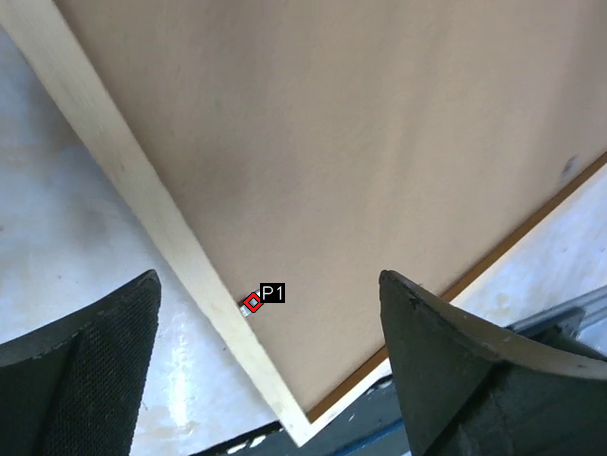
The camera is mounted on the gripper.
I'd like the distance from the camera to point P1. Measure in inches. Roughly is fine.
9 inches

